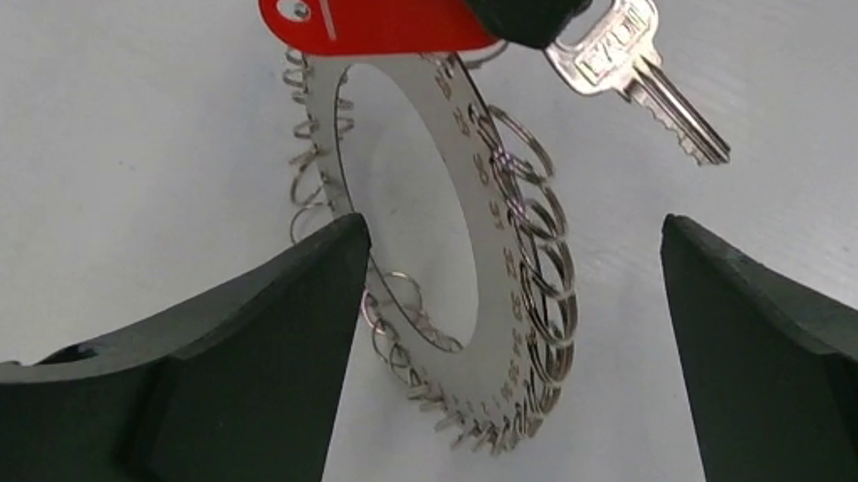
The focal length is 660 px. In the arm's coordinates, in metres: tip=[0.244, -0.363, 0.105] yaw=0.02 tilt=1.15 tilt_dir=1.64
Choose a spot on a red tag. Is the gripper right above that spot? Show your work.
Red tag: at (378, 2)
Spot straight below the gripper: (512, 230)
Error right in the picture ≈ -0.017 m
Error up in the picture ≈ 0.032 m
Picture right, in the arm's axes = (cos(yaw), sin(yaw)) = (cos(0.02), sin(0.02)) = (1.000, 0.020)
Picture up, in the arm's axes = (-sin(yaw), cos(yaw)) = (-0.020, 1.000)
Move = error right × picture right + error up × picture up = -0.017 × (1.000, 0.020) + 0.032 × (-0.020, 1.000) = (-0.018, 0.032) m
New position = tip + move = (0.244, -0.363) + (-0.018, 0.032) = (0.226, -0.331) m
Distance to move = √((-0.018)² + 0.032²) = 0.037 m
Lined up (within 0.02 m)? 0.037 ≥ 0.02, so no
